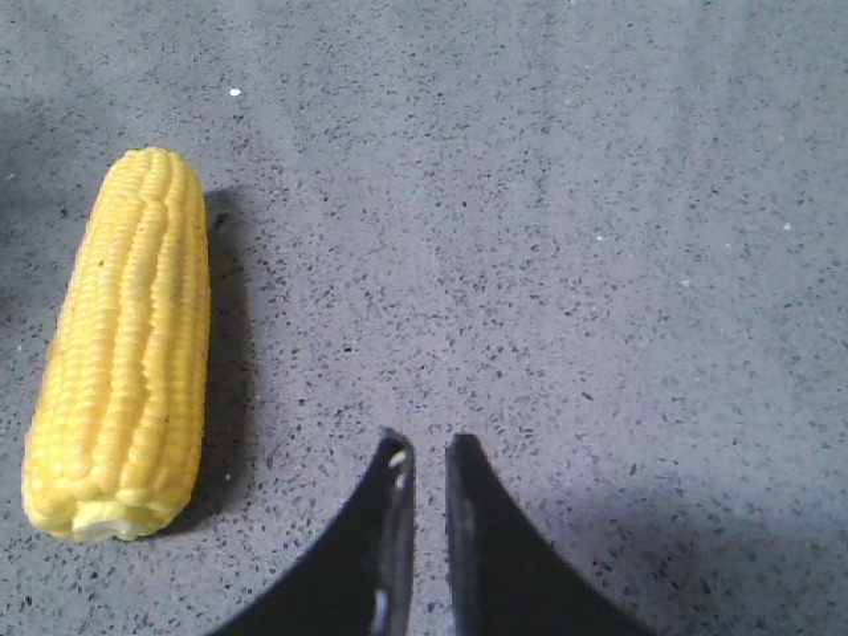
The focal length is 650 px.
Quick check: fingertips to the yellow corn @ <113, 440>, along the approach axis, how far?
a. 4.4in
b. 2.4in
b
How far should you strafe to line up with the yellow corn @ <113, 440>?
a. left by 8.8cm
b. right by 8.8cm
a
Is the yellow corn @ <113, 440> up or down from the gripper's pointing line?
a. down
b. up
a
